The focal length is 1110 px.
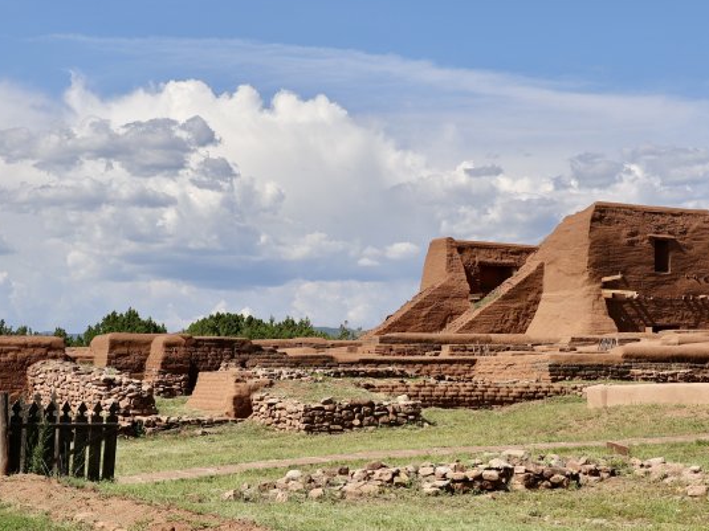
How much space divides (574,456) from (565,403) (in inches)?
306

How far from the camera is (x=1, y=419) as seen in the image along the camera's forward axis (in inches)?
499

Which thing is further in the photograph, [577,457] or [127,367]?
[127,367]

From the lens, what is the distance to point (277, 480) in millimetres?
12573

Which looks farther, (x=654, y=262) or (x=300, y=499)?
(x=654, y=262)

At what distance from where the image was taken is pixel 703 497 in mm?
10422

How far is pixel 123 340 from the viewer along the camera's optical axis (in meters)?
28.6

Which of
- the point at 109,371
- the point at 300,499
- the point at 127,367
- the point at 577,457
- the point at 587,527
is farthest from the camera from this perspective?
the point at 127,367

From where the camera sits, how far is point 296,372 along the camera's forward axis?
968 inches

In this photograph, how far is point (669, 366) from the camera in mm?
26147

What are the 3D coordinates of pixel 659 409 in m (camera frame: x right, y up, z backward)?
(5.05, -2.40, -18.44)

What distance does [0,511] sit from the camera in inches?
407

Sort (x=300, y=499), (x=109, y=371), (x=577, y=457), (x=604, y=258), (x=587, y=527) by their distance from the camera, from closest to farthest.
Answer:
(x=587, y=527)
(x=300, y=499)
(x=577, y=457)
(x=109, y=371)
(x=604, y=258)

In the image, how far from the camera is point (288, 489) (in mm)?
11479

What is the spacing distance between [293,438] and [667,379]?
438 inches

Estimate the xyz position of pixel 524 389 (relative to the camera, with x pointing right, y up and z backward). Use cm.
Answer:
(367, -270, -2397)

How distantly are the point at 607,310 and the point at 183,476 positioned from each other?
23556 mm

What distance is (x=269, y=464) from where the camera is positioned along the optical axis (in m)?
15.1

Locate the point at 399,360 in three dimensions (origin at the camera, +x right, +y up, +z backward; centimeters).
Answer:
(112, -238, -2747)

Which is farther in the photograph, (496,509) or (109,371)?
(109,371)

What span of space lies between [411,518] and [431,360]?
18.6m

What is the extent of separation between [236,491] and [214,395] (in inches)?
448

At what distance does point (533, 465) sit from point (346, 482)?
2.02m
